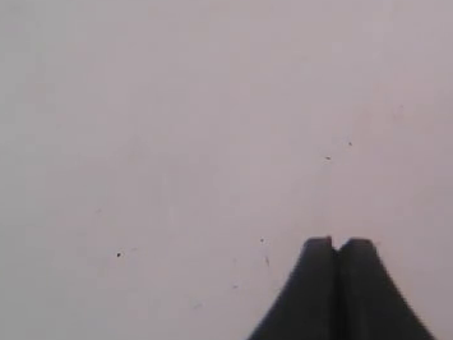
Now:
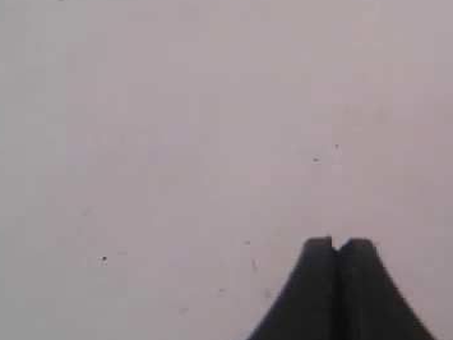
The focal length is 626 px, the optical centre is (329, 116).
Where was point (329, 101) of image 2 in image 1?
[341, 100]
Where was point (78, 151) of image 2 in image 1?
[90, 147]
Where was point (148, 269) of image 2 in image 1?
[160, 265]
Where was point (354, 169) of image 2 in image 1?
[366, 168]
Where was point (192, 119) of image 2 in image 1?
[203, 116]
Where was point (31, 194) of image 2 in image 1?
[43, 190]
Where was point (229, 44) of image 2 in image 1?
[240, 41]
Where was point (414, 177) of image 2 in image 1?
[426, 176]
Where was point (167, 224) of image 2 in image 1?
[179, 221]
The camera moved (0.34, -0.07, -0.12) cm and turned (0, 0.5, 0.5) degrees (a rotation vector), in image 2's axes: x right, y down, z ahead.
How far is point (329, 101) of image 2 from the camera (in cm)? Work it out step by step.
Match in image 1: (341, 100)
Lens distortion: small
Without the rotation = (341, 100) rotated by (0, -0.5, -0.5) degrees = (335, 100)
Parallax in x = 335 − 329 = 6 px, too small to triangulate
Estimated depth ≈ 35.4 cm
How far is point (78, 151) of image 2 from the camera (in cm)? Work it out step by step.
Match in image 1: (90, 147)
Lens distortion: small
Without the rotation = (90, 147) rotated by (0, -0.5, -0.5) degrees = (84, 149)
Parallax in x = 84 − 78 = 6 px, too small to triangulate
Estimated depth ≈ 32.6 cm
